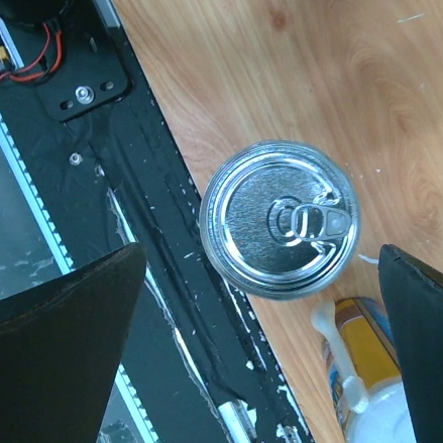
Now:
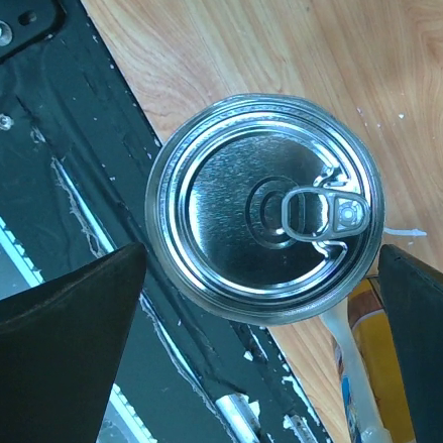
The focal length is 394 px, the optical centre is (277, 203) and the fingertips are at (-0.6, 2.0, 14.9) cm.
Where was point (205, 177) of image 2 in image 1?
[241, 193]
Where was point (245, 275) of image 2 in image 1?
[264, 265]
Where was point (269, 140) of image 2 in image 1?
[286, 171]
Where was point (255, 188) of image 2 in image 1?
[274, 203]
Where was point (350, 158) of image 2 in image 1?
[339, 185]
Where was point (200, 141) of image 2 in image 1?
[240, 169]
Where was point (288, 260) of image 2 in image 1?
[294, 255]
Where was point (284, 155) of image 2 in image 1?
[294, 182]
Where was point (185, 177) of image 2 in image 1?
[227, 193]
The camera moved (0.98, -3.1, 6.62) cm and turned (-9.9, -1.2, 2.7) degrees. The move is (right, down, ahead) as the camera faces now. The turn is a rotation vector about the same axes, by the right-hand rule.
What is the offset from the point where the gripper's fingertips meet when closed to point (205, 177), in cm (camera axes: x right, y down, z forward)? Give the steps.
In image 1: (241, 193)
Lens distortion: small
Corrected for the turn = (241, 193) rotated by (9.9, 1.2, -2.7) degrees = (247, 126)
Disparity in y = 126 - 177 = -51 px
Pixels from centre = 126 - 203 = -77 px
Depth = (focal length * move down - pixels from centre * move ahead) / disparity = (394 * (-3.1) - (-77) * 6.62) / (-51) = (-1221.4 - (-509.74)) / (-51) = -711.66 / (-51) = 14.0 cm
Right of the camera = (x - centre x) * depth / focal length = (205 - 277) * 14.0 / 394 = -2.6 cm
Down from the camera = (y - centre y) * depth / focal length = (177 - 203) * 14.0 / 394 = -0.9 cm
Offset = (right, down, depth) - fingertips = (-2.6, -0.9, 14.0) - (-0.6, 2.0, 14.9) = (-2.0, -2.9, -0.9) cm
Is that point where the fingertips would close? no
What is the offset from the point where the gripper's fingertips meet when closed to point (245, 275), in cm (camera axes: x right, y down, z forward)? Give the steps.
In image 1: (264, 265)
Lens distortion: small
Corrected for the turn = (264, 265) rotated by (9.9, 1.2, -2.7) degrees = (274, 197)
Disparity in y = 197 - 275 = -78 px
Pixels from centre = 197 - 203 = -6 px
Depth = (focal length * move down - pixels from centre * move ahead) / disparity = (394 * (-3.1) - (-6) * 6.62) / (-78) = (-1221.4 - (-39.72)) / (-78) = -1181.68 / (-78) = 15.1 cm
Right of the camera = (x - centre x) * depth / focal length = (245 - 277) * 15.1 / 394 = -1.2 cm
Down from the camera = (y - centre y) * depth / focal length = (275 - 203) * 15.1 / 394 = 2.8 cm
Offset = (right, down, depth) - fingertips = (-1.2, 2.8, 15.1) - (-0.6, 2.0, 14.9) = (-0.6, 0.8, 0.2) cm
Is that point where the fingertips would close? yes
